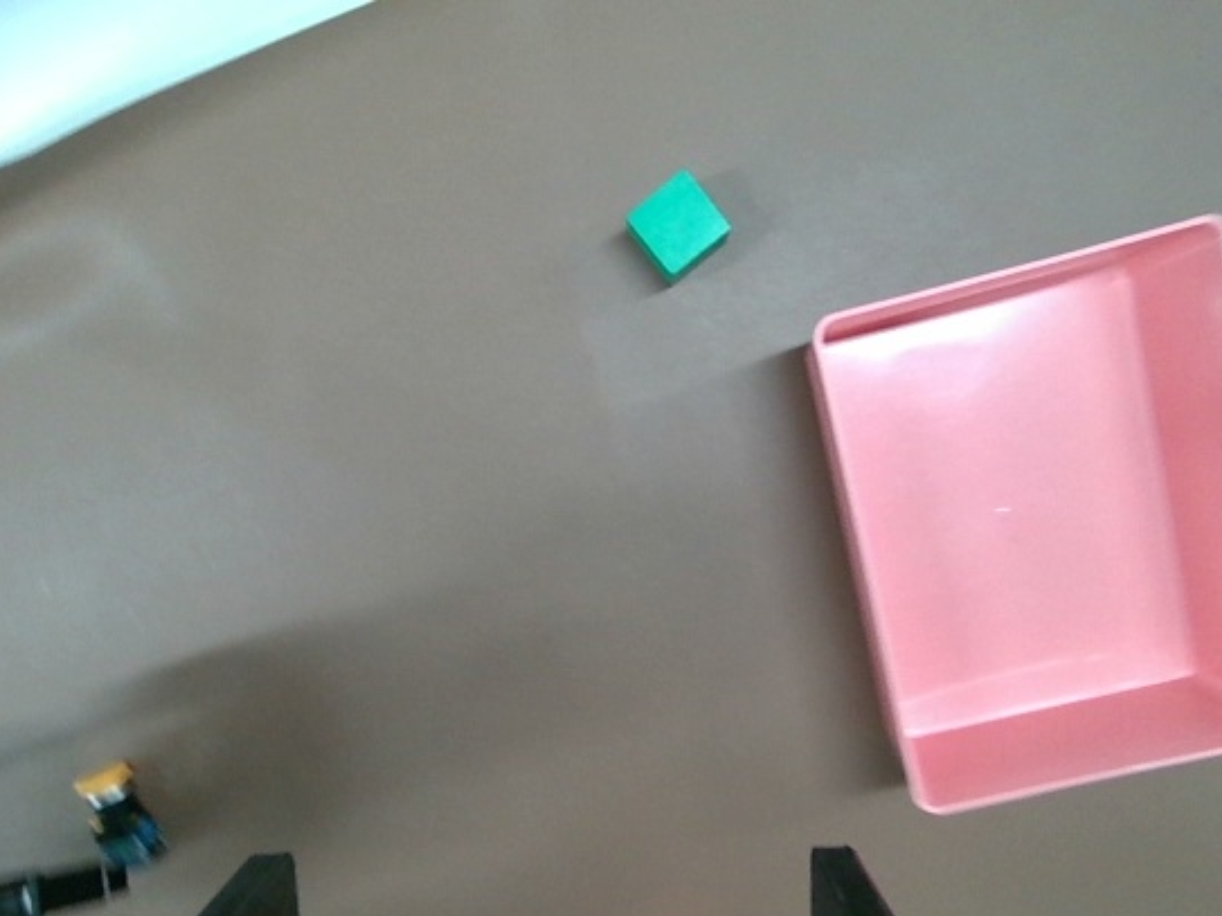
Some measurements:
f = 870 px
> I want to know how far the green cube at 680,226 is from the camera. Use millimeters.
Approx. 555 mm.
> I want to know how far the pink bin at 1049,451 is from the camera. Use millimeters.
Approx. 607 mm.
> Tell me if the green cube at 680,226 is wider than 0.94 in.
Yes.
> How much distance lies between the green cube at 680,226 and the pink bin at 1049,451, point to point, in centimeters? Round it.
Approx. 30 cm.
